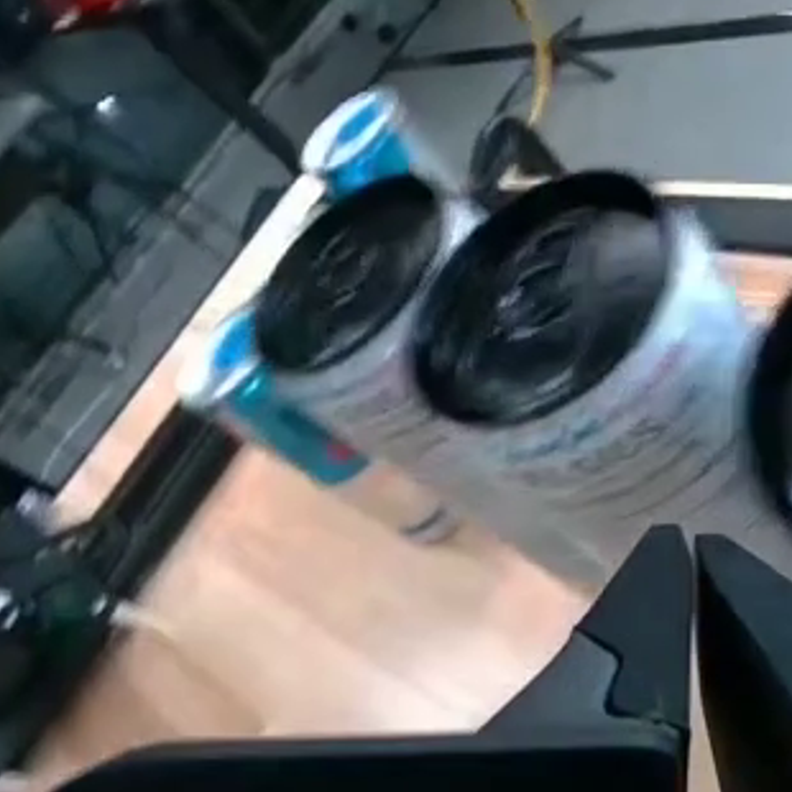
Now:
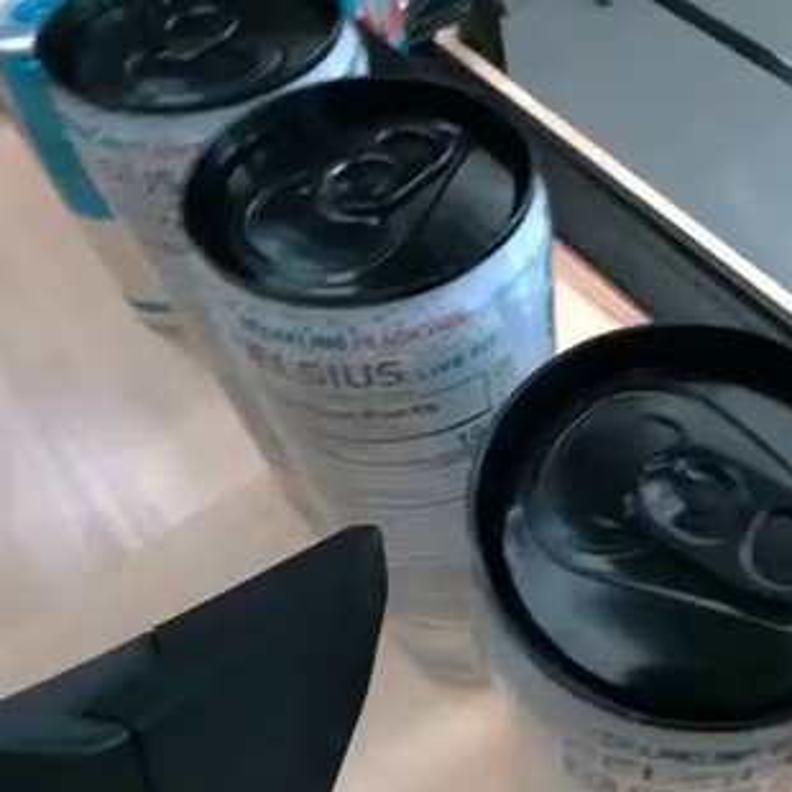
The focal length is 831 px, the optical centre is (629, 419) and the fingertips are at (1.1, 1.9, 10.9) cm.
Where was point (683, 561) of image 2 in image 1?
out of view
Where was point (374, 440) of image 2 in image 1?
[666, 497]
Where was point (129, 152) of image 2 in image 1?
[353, 391]
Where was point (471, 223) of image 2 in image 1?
[637, 271]
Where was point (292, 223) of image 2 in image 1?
[497, 364]
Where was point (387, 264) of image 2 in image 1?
[593, 344]
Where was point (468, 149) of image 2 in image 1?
[602, 217]
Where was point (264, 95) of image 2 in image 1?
[422, 280]
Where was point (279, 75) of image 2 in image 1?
[420, 263]
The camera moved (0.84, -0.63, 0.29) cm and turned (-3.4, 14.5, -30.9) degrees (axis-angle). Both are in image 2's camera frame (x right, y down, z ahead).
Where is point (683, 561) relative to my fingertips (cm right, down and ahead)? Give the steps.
Match in image 1: out of view, so can't triangulate
Estimated depth ~ 11.3 cm
Right of the camera = (x - centre x) * depth / focal length = (683 - 629) * 11.3 / 831 = 0.7 cm
Down from the camera = (y - centre y) * depth / focal length = (561 - 419) * 11.3 / 831 = 1.9 cm
Offset = (right, down, depth) - fingertips = (0.7, 1.9, 11.3) - (1.1, 1.9, 10.9) = (-0.4, 0.0, 0.4) cm
Would the fingertips close on that exact spot? yes
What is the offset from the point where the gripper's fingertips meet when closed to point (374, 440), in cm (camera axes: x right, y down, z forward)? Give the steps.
Match in image 1: (666, 497)
Lens distortion: small
Corrected for the turn = (666, 497) rotated by (3.4, -14.5, 30.9) degrees = (430, 403)
Shift in x = 430 - 374 = 56 px
Pixels from centre = 430 - 629 = -199 px
Depth = (focal length * move right - pixels from centre * move ahead) / shift = (831 * 0.84 - (-199) * 0.29) / 56 = (698.04 - (-57.71)) / 56 = 755.75 / 56 = 13.5 cm
Right of the camera = (x - centre x) * depth / focal length = (374 - 629) * 13.5 / 831 = -4.1 cm
Down from the camera = (y - centre y) * depth / focal length = (440 - 419) * 13.5 / 831 = 0.3 cm
Offset = (right, down, depth) - fingertips = (-4.1, 0.3, 13.5) - (1.1, 1.9, 10.9) = (-5.2, -1.6, 2.6) cm
Would the fingertips close on that exact spot? no
